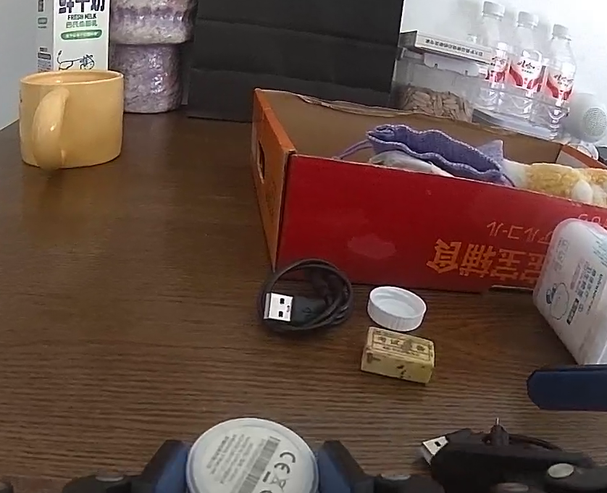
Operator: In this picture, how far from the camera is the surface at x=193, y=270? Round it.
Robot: 30 centimetres
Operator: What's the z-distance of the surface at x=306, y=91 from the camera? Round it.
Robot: 67 centimetres
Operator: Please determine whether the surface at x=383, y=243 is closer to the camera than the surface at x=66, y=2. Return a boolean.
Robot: True
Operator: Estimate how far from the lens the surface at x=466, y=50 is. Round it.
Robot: 61 centimetres
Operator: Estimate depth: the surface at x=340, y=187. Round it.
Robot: 28 centimetres
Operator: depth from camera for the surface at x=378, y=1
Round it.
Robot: 63 centimetres
